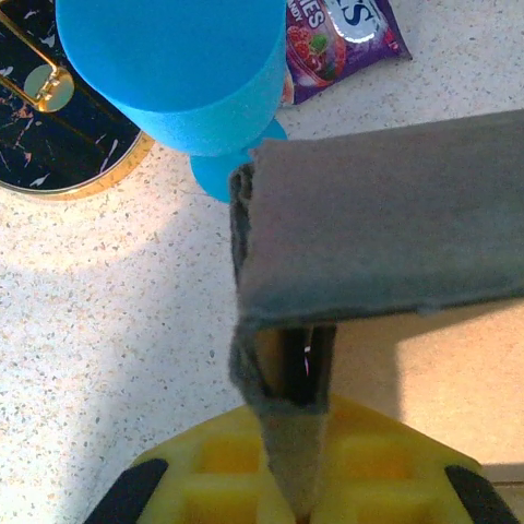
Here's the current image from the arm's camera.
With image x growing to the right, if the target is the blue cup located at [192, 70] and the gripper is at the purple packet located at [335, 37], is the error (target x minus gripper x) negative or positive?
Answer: negative
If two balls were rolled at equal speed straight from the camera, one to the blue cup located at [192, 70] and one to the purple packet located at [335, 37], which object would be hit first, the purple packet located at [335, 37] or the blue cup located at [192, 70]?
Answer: the blue cup
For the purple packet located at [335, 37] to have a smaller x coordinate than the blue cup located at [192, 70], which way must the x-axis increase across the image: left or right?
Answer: left
